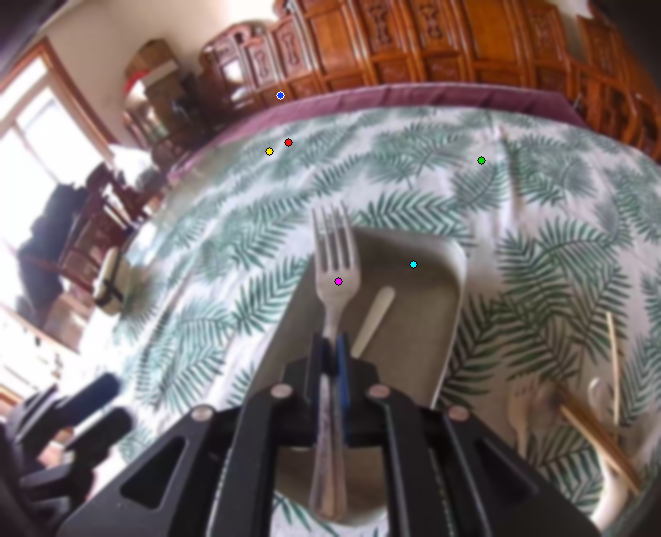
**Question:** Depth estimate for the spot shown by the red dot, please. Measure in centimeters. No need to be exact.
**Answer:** 50 cm

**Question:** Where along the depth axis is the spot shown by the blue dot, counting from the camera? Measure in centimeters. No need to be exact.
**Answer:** 114 cm

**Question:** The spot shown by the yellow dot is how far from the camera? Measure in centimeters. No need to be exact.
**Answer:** 51 cm

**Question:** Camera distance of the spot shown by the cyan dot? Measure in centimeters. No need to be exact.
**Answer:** 21 cm

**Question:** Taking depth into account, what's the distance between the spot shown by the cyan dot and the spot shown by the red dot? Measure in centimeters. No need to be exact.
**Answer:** 44 cm

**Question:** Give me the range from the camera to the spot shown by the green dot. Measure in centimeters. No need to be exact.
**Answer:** 28 cm

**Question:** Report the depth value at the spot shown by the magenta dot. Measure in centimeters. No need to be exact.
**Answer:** 15 cm

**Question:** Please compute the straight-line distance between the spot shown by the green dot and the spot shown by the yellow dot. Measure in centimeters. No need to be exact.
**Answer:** 43 cm

